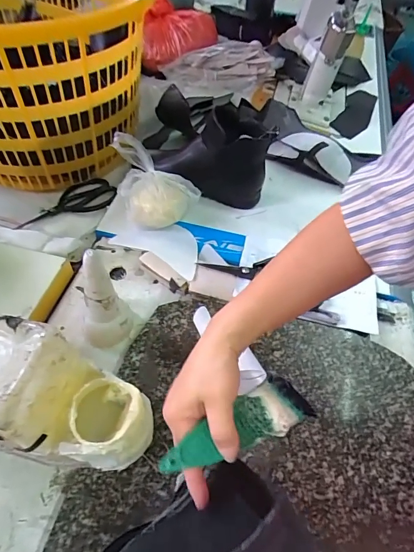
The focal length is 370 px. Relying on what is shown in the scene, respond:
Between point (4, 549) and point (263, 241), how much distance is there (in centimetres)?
50.8

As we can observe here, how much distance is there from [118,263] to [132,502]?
0.34m

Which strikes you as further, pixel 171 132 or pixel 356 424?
pixel 171 132

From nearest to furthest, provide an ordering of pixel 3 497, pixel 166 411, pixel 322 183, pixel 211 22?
pixel 166 411 → pixel 3 497 → pixel 322 183 → pixel 211 22

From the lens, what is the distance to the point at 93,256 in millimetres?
400

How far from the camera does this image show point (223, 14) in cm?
113.7

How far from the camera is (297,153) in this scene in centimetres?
71.7

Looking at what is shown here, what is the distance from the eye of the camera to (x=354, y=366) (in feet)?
1.57

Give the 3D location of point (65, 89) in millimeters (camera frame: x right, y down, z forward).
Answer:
(-216, -285, 564)

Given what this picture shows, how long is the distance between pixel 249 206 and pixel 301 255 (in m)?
0.35

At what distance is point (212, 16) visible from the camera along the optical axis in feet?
3.63

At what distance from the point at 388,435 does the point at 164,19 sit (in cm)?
116.0

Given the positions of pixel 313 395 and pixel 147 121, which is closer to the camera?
pixel 313 395

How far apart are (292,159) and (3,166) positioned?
0.53m

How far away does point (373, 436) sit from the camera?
42.5 centimetres

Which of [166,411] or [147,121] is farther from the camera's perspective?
[147,121]

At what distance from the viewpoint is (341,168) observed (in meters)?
0.71

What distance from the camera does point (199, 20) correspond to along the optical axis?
1.04 meters

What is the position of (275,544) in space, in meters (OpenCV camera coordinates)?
(0.049, 0.191, 0.262)

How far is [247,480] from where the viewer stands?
34.2 centimetres

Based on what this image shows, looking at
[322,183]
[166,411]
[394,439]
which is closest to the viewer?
[166,411]

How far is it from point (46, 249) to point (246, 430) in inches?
17.61

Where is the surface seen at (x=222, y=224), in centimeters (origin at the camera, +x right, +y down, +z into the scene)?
(2.8, -8.9, 64.4)
